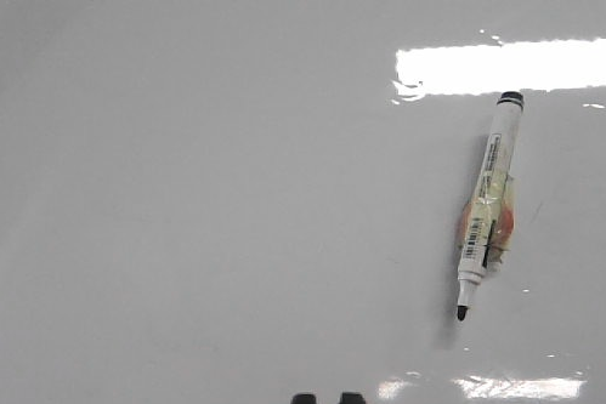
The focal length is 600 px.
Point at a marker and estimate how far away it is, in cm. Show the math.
Pixel: (487, 217)
Edge pixels: (468, 203), (510, 207)
Size in the image = sqrt((510 - 468)**2 + (207 - 203)**2) = 42 px
Actual size ~ 2.4 cm
Depth = focal length * actual size / size in the image = 600 * 2.4 / 42 = 34.3 cm
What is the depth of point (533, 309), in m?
0.34
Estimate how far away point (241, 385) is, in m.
0.33
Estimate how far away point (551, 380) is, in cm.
32.7
